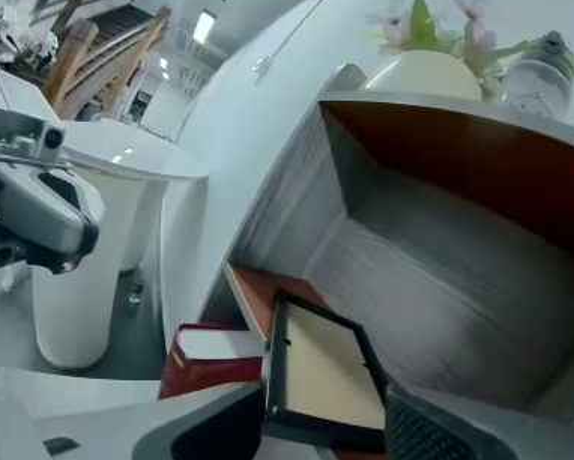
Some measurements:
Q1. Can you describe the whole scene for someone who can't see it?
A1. A gripper's dark fingers are around a black-rimmed frame with a tan panel, in front of an open shelf with grey and reddish-brown surfaces. A thick red book sits beside the frame, and a pot of pink flowers with green leaves stands on top of the shelf. On the left there is a glossy white round table, part of a robotic device and a wooden structure in a room with ceiling lights.

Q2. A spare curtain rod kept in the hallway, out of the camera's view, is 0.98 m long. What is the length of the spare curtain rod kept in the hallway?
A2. The spare curtain rod is 0.98 m long.

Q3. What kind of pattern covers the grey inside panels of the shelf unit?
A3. A streaky wood grain

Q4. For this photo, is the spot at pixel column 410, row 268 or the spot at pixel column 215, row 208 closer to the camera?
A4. spot at pixel column 410, row 268

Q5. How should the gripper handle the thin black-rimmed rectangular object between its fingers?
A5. Grip its edges gently, without twisting

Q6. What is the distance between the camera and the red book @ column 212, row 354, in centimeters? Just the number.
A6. 20.3

